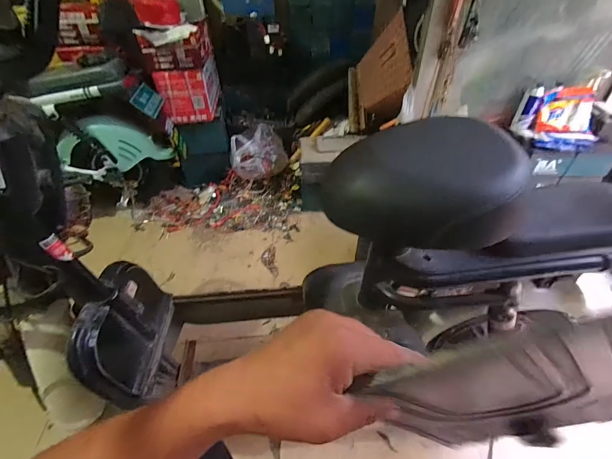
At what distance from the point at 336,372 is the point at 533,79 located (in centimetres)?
132.6

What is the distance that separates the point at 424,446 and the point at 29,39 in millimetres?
1047

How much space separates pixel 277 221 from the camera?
1401 mm

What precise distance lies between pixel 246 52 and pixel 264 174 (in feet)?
1.953

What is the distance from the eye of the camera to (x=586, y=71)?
43.13 inches

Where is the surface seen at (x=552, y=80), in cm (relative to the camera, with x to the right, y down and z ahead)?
(85.5, -51.7, 111.1)

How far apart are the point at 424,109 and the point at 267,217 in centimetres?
75.6

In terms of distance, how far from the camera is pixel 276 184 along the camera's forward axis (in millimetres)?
1554

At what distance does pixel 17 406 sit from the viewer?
1.266 m

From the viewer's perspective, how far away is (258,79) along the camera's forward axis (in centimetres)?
159.6

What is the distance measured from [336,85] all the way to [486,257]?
1.234 m

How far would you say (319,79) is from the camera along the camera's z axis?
1479 millimetres

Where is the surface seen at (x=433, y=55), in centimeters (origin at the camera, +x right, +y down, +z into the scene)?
(41.0, -56.0, 102.9)

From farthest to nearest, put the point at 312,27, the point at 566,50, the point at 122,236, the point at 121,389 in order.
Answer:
the point at 312,27
the point at 122,236
the point at 566,50
the point at 121,389

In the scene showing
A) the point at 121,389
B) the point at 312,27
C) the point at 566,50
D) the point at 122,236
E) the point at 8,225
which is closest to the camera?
the point at 8,225

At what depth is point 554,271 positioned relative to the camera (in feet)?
1.595

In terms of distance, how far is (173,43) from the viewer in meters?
1.162

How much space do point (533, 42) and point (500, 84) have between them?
14.2cm

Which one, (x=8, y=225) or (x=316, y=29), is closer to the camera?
(x=8, y=225)

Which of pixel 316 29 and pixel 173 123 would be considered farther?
pixel 316 29

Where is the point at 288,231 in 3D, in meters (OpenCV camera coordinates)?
(-0.073, 0.008, 1.364)

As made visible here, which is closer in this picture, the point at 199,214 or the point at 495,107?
the point at 495,107

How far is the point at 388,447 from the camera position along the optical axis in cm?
77.5
